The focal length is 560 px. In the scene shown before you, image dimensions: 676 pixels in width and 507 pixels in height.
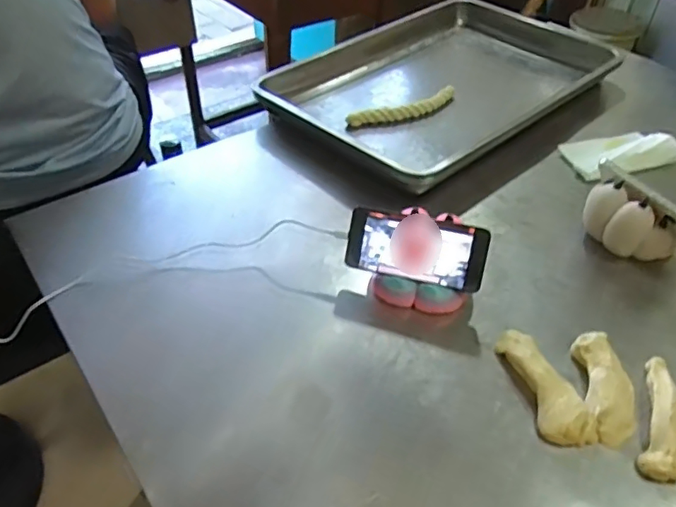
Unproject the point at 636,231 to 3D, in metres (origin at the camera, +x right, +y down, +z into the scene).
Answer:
(0.376, -0.027, 0.700)

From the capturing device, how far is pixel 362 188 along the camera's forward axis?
88.4 centimetres

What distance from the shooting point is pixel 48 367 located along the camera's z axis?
144.9 cm

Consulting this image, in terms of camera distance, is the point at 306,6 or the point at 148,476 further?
the point at 306,6

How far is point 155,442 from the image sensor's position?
538 mm

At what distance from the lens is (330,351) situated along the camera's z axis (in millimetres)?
622

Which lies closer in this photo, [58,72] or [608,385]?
[608,385]

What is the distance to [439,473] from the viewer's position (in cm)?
50.9

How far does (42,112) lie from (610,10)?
2327 millimetres

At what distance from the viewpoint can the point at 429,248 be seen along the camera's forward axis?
648 mm

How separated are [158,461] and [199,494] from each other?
53 mm

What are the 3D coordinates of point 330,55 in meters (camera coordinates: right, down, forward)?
(-0.015, -0.386, 1.085)

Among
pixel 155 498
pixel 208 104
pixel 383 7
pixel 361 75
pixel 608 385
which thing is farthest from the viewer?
pixel 208 104

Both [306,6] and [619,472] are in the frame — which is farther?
[306,6]

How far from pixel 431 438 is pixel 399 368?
9.2 cm

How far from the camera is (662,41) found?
2.227m

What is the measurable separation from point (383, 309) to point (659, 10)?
7.243 ft

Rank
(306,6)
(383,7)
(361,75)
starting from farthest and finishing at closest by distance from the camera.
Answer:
(383,7) → (306,6) → (361,75)

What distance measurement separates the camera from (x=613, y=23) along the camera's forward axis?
7.837ft

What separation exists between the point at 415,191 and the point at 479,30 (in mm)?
620

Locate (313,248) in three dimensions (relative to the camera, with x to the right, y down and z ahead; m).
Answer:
(-0.032, -0.006, 0.721)

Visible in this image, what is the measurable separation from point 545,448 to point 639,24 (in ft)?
7.743

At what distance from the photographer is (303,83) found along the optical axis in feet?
3.488
